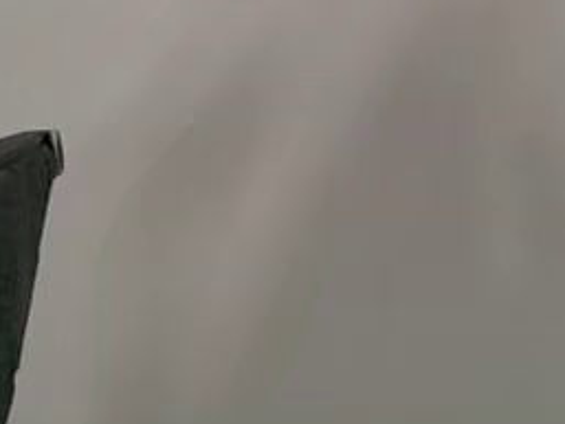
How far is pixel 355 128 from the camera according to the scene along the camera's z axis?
0.698 ft

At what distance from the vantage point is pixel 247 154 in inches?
8.14

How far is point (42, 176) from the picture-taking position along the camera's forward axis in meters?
0.101

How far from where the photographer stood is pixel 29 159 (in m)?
0.096

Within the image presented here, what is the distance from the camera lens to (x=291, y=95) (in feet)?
0.719

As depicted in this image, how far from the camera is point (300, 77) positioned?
0.222 meters

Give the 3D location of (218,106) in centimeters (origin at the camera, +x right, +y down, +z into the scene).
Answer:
(-1.6, -2.6, 21.5)

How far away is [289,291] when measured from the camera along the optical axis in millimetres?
183

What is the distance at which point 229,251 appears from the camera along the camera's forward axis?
0.188 m

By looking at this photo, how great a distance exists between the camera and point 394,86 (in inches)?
8.73

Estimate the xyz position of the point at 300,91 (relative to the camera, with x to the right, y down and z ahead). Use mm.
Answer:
(5, -31, 220)

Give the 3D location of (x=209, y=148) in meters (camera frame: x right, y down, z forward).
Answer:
(-0.017, -0.015, 0.207)
